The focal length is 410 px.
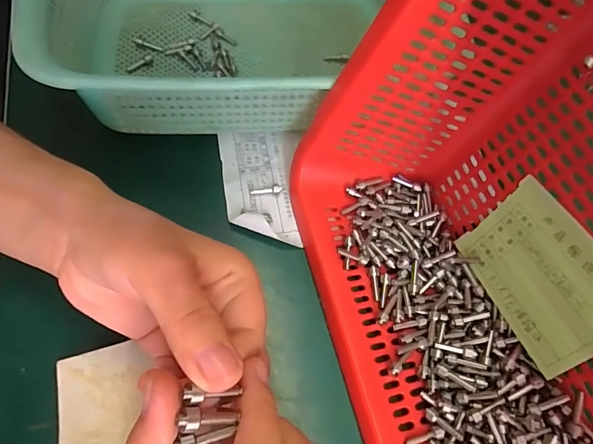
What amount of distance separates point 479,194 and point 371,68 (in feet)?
0.359

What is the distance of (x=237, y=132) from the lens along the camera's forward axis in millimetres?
318

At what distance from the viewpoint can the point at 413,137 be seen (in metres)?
0.272

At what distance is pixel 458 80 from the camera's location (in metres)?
0.234

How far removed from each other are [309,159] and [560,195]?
0.499 ft

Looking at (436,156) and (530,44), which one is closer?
(530,44)

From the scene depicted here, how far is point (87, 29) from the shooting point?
13.50 inches

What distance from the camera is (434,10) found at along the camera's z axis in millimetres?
200

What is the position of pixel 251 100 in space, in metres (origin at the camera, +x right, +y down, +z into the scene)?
(-0.030, -0.082, 0.277)

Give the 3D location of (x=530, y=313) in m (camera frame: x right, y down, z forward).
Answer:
(0.135, 0.053, 0.230)

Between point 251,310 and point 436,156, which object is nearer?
point 251,310

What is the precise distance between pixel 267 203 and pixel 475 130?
5.90 inches

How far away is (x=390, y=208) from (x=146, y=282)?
0.188 m

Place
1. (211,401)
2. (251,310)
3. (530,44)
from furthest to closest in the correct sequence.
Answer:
(530,44) > (251,310) > (211,401)

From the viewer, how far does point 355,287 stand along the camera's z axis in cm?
26.0

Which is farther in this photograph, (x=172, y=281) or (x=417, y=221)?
(x=417, y=221)

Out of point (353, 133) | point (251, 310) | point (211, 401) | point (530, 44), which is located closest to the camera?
point (211, 401)

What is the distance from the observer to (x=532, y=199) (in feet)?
0.772

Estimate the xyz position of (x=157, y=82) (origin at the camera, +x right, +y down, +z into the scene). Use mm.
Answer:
(-80, -80, 240)

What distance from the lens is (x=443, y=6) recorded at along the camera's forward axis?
0.651ft

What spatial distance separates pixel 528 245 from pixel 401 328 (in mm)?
90

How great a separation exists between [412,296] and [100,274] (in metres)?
0.178

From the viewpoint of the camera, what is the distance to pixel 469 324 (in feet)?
0.806
